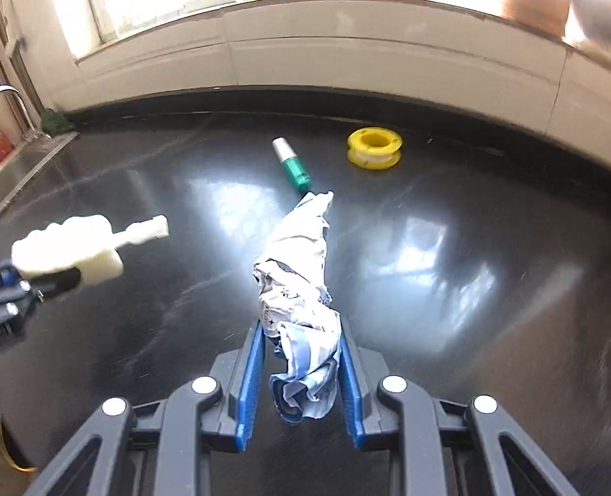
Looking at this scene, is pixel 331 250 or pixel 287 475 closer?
pixel 287 475

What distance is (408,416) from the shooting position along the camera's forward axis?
64 millimetres

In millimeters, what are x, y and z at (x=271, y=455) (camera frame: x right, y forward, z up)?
(-20, 151, -124)

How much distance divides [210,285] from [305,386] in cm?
16.0

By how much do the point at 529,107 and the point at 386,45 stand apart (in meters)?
0.194

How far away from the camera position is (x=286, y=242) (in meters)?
0.142

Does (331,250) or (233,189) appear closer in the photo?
(331,250)

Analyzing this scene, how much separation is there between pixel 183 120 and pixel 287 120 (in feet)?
0.632

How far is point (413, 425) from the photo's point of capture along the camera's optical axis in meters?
0.061

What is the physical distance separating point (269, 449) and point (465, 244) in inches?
8.69

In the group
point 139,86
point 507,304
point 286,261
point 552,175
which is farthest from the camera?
point 139,86

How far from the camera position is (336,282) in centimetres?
22.7

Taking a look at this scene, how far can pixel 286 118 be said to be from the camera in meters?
0.410

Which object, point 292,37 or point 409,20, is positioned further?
point 292,37

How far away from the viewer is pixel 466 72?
0.285 metres

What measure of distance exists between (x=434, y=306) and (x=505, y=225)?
0.127 metres

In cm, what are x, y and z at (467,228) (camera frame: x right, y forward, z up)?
(14.8, 25.0, 1.8)

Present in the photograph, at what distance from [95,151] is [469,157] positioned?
0.607 m

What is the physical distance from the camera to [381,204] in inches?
10.93

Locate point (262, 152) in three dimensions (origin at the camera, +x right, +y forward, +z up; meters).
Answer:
(-0.051, 0.355, 0.117)

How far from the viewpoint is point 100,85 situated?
1.645 feet

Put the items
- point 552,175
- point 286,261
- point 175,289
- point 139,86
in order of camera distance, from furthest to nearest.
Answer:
point 139,86, point 552,175, point 175,289, point 286,261

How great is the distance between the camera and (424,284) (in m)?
0.218
